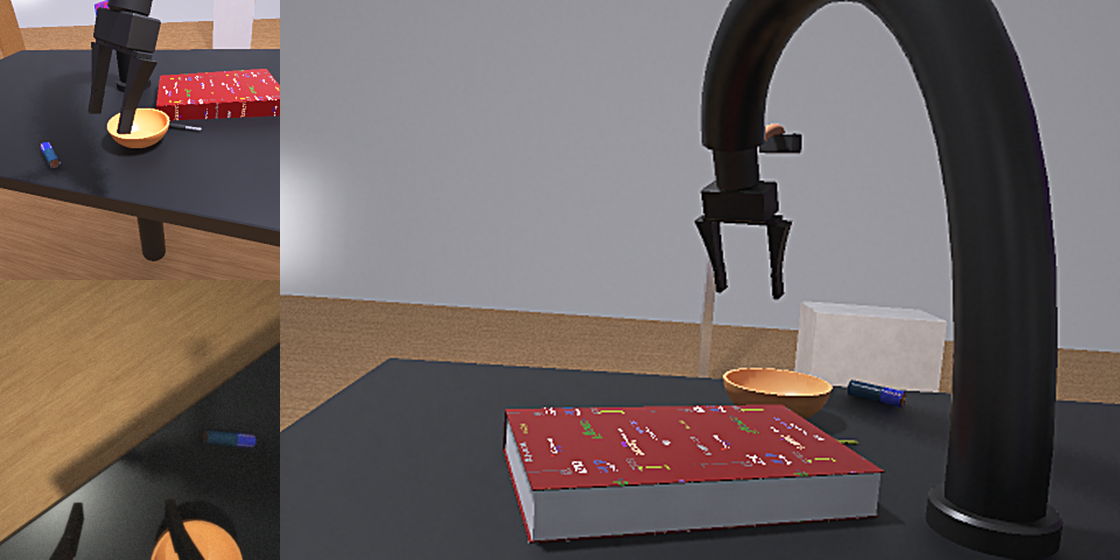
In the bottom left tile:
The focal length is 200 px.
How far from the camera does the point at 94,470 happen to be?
908 mm

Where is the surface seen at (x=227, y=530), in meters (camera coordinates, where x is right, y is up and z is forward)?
(0.120, -0.152, 0.281)

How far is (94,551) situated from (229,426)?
0.827ft

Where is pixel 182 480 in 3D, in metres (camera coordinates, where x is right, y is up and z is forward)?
(0.058, -0.083, 0.278)

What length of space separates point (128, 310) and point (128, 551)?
1.01m

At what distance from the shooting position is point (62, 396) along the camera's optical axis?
35.95 inches

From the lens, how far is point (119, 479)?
0.27 metres

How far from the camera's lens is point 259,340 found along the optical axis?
41.44 inches

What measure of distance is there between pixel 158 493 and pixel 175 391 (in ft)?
2.50

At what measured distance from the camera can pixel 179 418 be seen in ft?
0.93

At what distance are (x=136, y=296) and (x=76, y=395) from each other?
581mm

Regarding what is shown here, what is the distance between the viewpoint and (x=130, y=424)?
943 millimetres

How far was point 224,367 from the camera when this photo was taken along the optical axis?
3.345 feet

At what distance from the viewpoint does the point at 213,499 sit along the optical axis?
0.923 feet

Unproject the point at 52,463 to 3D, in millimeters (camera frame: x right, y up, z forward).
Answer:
(-405, -201, 887)

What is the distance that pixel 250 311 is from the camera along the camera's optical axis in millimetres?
1057
